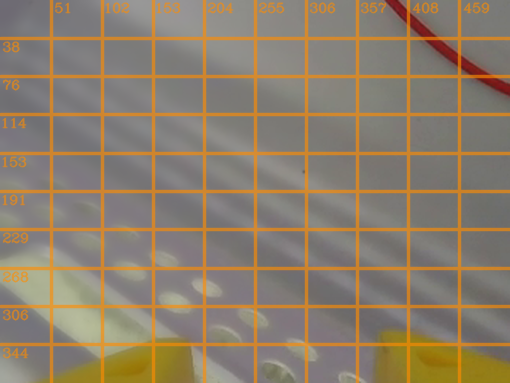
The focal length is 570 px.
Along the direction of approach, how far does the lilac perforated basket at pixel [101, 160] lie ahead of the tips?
Around 4 inches
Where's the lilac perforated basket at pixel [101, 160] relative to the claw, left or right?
Left
